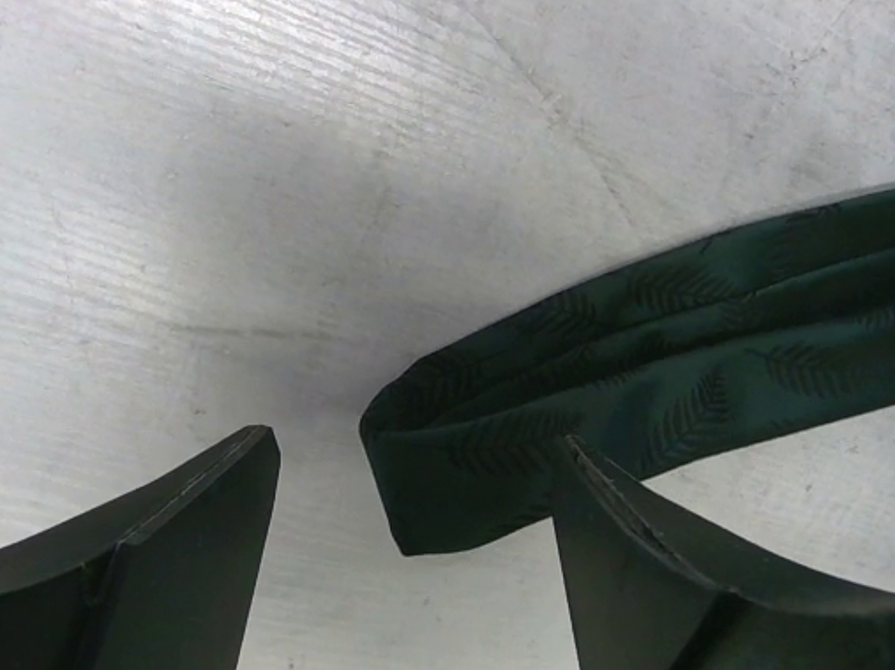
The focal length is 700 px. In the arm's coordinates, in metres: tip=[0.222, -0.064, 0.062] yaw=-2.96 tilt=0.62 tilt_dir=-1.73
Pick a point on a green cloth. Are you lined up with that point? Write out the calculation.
Green cloth: at (793, 323)
Going straight down, the gripper lands at: (377, 375)
Offset right in the picture ≈ 0.127 m
Offset up in the picture ≈ 0.010 m
Picture right, in the arm's axes = (cos(yaw), sin(yaw)) = (cos(-2.96), sin(-2.96)) = (-0.984, -0.181)
Picture up, in the arm's axes = (-sin(yaw), cos(yaw)) = (0.181, -0.984)
Move = offset right × picture right + offset up × picture up = 0.127 × (-0.984, -0.181) + 0.010 × (0.181, -0.984) = (-0.123, -0.033) m
Goal = tip + move = (0.222, -0.064) + (-0.123, -0.033) = (0.099, -0.097) m
Length of the move = √((-0.123)² + (-0.033)²) = 0.127 m
Lined up (within 0.02 m)? 0.127 ≥ 0.02, so no
